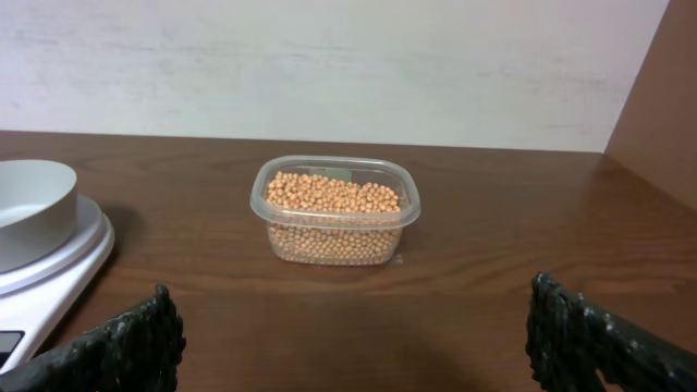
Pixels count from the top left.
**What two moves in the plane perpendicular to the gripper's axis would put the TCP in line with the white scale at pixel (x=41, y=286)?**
Move the gripper 0.238 metres left and 0.108 metres down.

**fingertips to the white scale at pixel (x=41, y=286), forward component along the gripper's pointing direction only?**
Estimated 0.145 metres.

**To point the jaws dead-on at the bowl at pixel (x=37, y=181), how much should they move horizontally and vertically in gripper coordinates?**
In the end effector's frame, pointing the fingers straight at the bowl at pixel (x=37, y=181) calls for a shift of 0.284 metres left and 0.051 metres down.

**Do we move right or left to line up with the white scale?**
The answer is left.

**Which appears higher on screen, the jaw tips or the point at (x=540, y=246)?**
In the frame, the point at (x=540, y=246) appears higher than the jaw tips.

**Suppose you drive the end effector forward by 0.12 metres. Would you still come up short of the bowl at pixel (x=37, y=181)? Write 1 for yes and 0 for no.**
1

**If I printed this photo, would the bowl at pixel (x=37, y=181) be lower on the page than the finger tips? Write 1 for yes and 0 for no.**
0.

